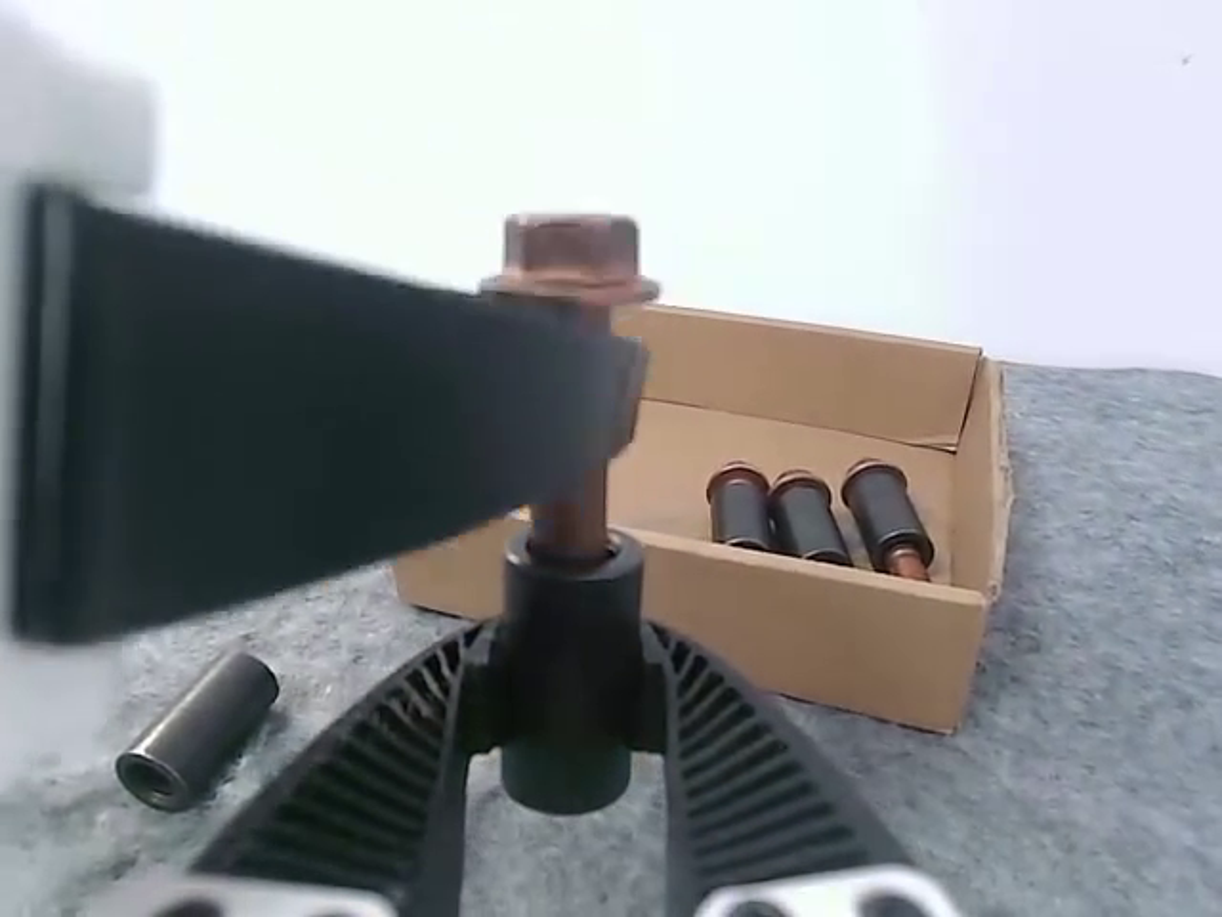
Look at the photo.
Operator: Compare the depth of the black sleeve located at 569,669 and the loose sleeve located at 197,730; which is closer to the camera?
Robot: the black sleeve
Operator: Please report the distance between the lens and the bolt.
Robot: roughly 109 mm
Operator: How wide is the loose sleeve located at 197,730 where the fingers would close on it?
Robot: roughly 19 mm
